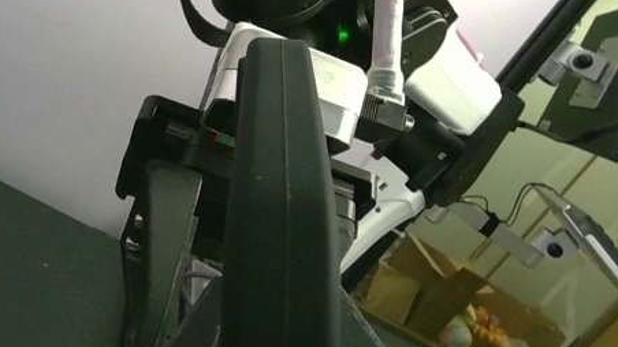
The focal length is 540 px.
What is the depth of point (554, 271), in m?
3.253
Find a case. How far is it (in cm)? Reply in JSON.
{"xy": [276, 253], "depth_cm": 6.4}
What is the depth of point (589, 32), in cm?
89.1
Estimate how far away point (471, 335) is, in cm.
332.1
